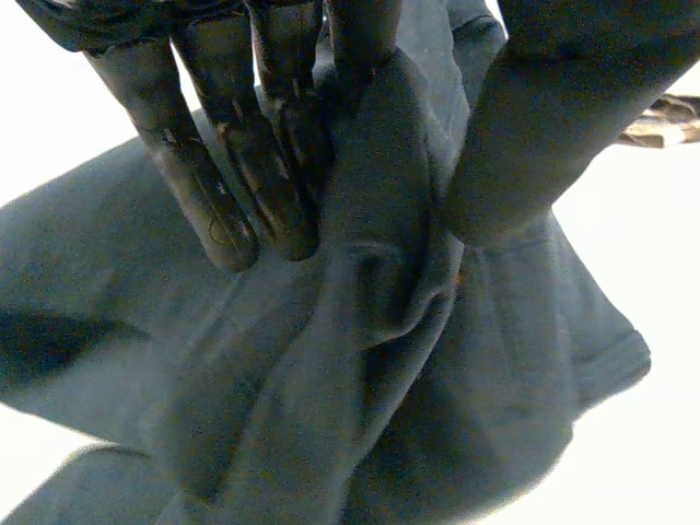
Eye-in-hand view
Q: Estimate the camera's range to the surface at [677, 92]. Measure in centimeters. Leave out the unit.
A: 46.3
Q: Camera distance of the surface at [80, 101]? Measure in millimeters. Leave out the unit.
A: 589
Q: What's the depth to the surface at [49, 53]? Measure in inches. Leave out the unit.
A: 22.1
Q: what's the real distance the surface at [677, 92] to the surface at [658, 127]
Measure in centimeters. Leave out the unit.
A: 4.0
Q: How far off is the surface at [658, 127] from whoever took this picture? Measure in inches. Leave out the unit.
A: 18.5
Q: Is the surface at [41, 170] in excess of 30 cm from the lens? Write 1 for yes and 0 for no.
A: 1
